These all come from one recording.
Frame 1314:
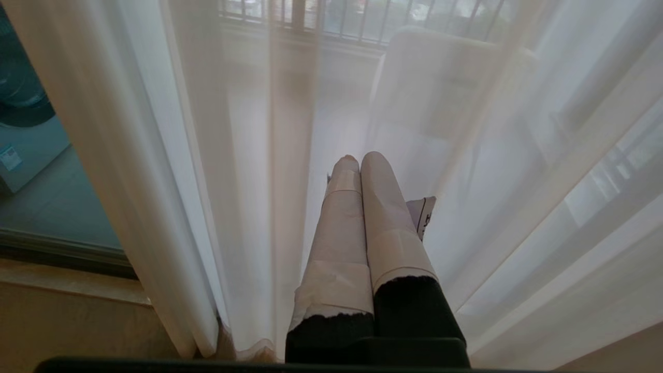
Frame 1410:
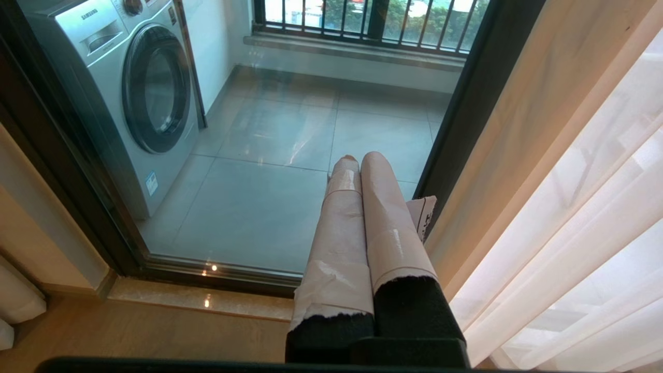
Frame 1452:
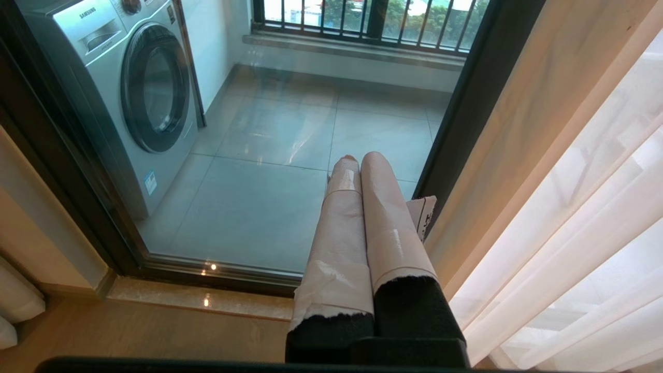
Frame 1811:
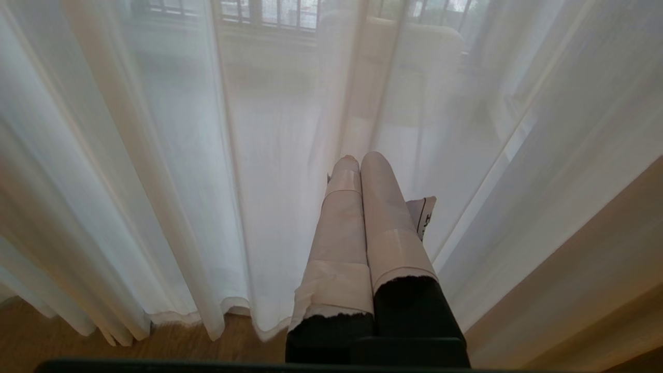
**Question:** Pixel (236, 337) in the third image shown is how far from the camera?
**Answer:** It's about 1143 mm away.

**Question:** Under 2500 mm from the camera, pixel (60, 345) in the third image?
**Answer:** Yes

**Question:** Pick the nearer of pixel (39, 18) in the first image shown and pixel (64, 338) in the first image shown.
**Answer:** Should be pixel (39, 18) in the first image shown.

